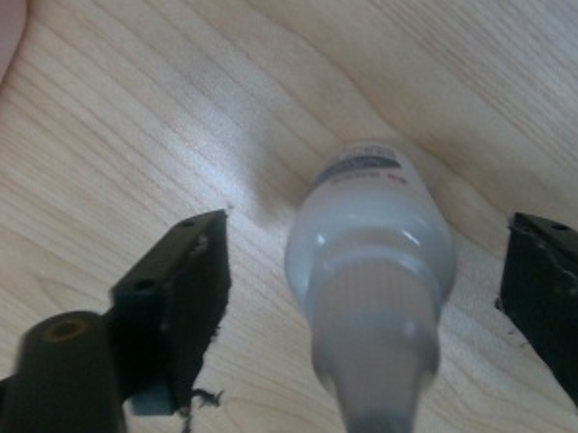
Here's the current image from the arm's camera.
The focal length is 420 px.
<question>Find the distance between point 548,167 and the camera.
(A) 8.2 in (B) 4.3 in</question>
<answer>B</answer>
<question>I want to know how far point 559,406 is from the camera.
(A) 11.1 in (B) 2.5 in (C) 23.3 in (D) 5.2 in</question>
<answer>D</answer>
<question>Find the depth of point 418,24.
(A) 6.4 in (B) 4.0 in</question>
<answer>B</answer>
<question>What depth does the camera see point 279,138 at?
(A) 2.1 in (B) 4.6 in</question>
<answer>B</answer>
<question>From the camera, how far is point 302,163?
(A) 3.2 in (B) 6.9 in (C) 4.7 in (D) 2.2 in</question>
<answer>C</answer>
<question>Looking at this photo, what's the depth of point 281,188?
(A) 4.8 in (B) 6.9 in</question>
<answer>A</answer>
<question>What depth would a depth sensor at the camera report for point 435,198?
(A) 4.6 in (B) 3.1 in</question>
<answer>A</answer>
